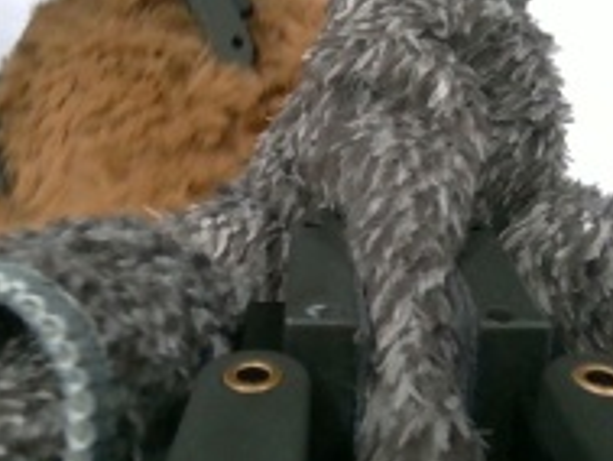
* **nearer the camera, the point at <192, 297> or the point at <102, 115>:** The point at <192, 297>
* **more remote of the point at <189, 128> and the point at <465, 436>:** The point at <189, 128>
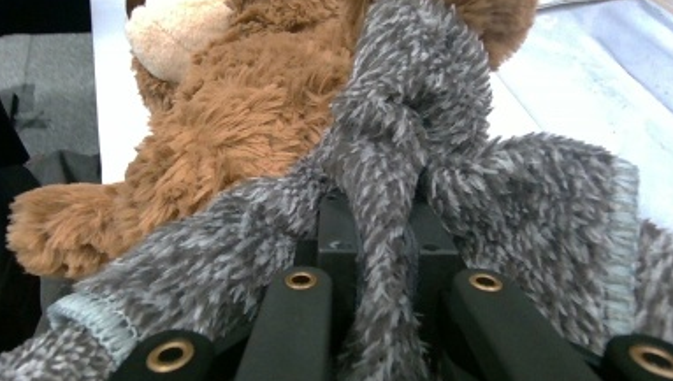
* **nearer the camera, the point at <16, 157> or the point at <419, 316>:** The point at <419, 316>
* **more remote of the point at <315, 218> and the point at <14, 78>:** The point at <14, 78>
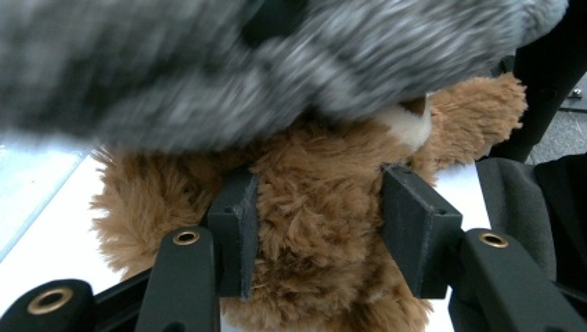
* **nearer the camera, the point at <76, 184> or the point at <236, 210>:** The point at <236, 210>
* **more remote of the point at <438, 314> and the point at <544, 313>:** The point at <438, 314>
